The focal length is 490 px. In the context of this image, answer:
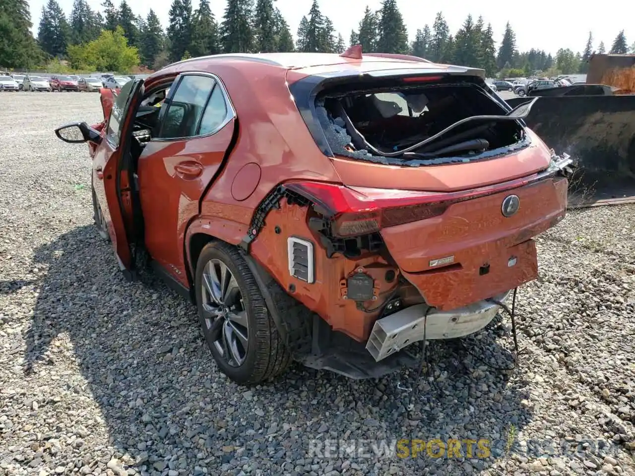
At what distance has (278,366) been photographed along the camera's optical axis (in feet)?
9.05

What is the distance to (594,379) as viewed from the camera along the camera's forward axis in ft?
9.64

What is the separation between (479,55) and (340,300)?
86.9m

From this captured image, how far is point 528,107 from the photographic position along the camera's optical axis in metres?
3.18

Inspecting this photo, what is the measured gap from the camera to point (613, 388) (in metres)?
2.86

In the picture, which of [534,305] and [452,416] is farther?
[534,305]

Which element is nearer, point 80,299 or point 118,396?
point 118,396

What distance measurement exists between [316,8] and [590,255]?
8215 centimetres

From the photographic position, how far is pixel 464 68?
3098mm

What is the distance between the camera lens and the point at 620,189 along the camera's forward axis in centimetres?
693

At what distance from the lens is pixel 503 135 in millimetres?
3062

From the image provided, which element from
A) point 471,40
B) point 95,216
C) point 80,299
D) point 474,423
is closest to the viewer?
point 474,423

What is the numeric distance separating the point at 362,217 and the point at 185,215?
1.54 metres

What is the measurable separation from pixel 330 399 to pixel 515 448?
3.29 feet

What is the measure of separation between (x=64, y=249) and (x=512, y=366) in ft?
15.0

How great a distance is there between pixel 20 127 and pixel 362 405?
1723 centimetres

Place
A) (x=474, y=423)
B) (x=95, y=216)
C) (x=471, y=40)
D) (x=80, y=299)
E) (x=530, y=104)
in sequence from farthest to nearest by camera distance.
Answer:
(x=471, y=40) → (x=95, y=216) → (x=80, y=299) → (x=530, y=104) → (x=474, y=423)

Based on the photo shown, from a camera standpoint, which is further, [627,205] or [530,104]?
[627,205]

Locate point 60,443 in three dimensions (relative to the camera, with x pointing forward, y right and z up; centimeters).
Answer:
(255, -135, -108)

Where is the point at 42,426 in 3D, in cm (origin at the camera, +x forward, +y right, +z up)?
(268, -151, -103)

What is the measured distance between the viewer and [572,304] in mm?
3801

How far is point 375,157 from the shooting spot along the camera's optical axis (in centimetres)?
233

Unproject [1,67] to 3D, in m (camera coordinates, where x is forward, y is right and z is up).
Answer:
(64.31, -41.72, 22.48)
